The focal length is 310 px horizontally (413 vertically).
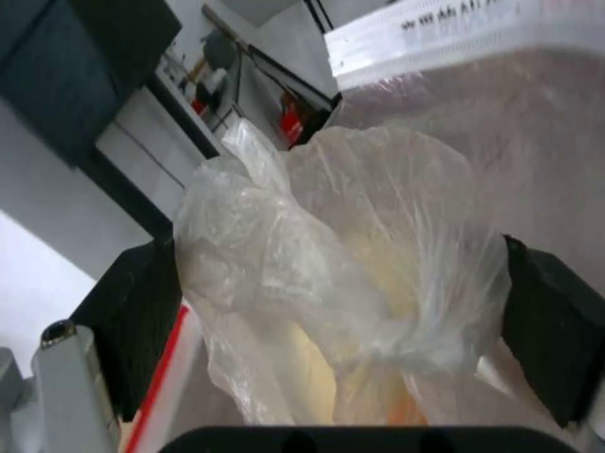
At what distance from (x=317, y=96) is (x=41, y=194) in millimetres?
2316

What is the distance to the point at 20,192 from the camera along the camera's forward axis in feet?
2.069

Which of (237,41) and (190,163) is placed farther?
(237,41)

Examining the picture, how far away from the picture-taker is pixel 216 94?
75.79 inches

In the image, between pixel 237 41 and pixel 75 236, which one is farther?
pixel 237 41

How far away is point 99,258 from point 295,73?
2.250m

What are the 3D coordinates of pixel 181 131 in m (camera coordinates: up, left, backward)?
(0.283, 0.502, -1.241)

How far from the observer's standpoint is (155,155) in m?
1.051

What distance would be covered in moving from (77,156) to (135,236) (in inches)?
8.67

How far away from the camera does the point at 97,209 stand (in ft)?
2.527

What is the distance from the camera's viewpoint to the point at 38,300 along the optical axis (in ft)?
2.237

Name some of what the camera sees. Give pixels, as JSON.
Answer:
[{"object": "small clear bag", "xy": [340, 283]}]

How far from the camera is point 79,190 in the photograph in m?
0.743

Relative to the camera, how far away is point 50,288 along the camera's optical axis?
0.674 metres

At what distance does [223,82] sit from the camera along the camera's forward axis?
2036 mm

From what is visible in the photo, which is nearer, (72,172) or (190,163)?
(72,172)

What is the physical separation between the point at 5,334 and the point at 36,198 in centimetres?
26.9

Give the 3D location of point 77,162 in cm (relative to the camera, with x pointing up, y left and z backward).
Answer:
(10.4, 50.3, -67.2)
